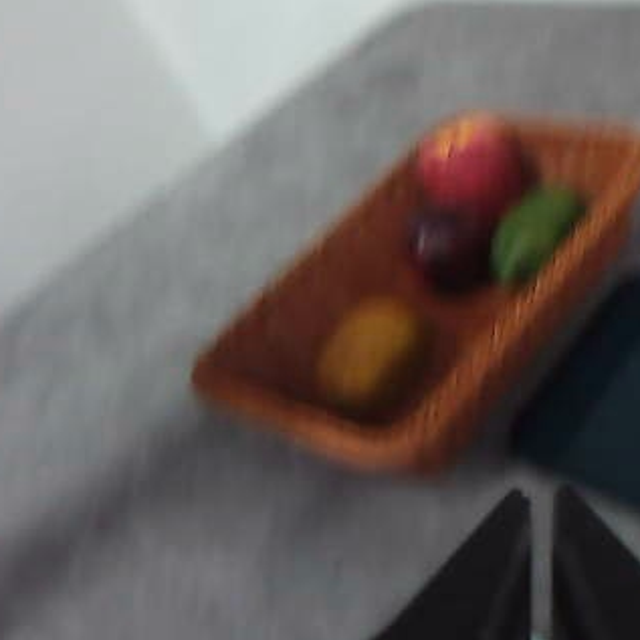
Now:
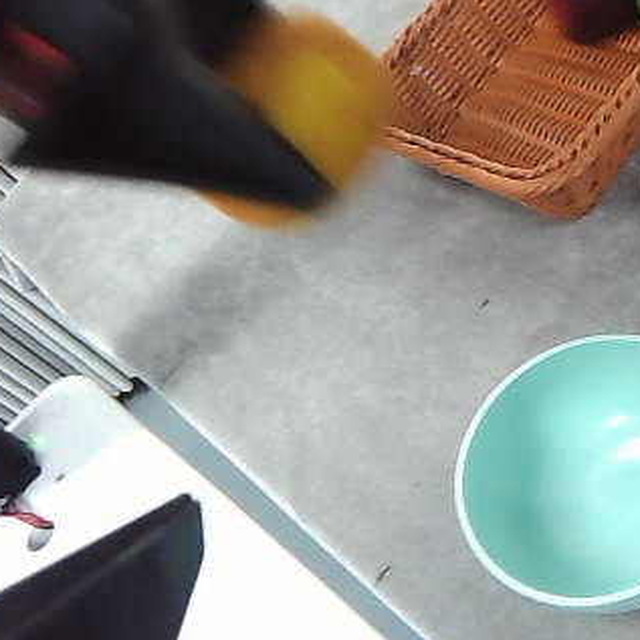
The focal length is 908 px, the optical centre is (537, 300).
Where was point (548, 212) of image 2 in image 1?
[404, 472]
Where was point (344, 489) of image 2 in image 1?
out of view
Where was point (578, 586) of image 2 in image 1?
out of view
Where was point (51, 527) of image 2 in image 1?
out of view
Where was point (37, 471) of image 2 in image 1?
out of view
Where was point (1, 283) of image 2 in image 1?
out of view
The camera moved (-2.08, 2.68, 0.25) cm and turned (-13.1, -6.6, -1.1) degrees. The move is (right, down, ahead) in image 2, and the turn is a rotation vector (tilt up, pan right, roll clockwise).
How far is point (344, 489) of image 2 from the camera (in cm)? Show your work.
Same point in image 1: out of view, so can't triangulate
Depth ≈ 46.8 cm
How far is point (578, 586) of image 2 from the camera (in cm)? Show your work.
Same point in image 1: out of view, so can't triangulate
Depth ≈ 37.0 cm
